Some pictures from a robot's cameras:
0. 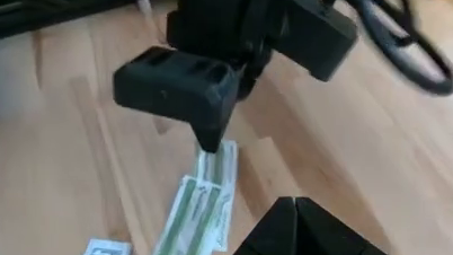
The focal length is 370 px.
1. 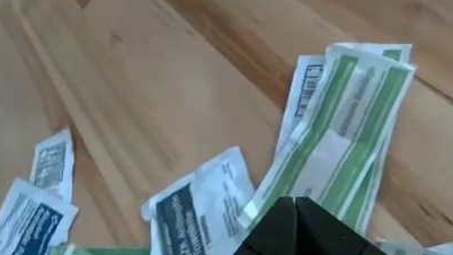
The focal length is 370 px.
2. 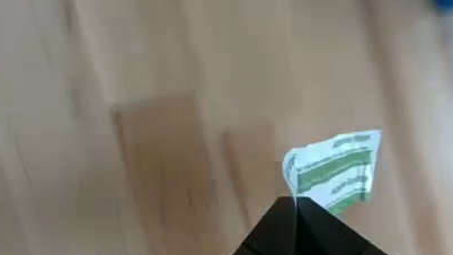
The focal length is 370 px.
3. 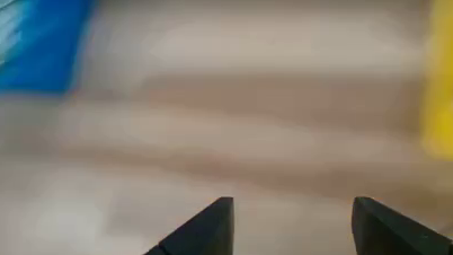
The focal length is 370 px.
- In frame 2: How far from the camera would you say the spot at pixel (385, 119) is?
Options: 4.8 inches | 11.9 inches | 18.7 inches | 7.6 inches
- 7.6 inches
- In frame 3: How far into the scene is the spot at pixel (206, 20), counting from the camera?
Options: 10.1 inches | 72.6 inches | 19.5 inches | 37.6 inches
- 10.1 inches
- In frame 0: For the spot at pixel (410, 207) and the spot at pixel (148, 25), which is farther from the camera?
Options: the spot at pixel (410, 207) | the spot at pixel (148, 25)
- the spot at pixel (148, 25)
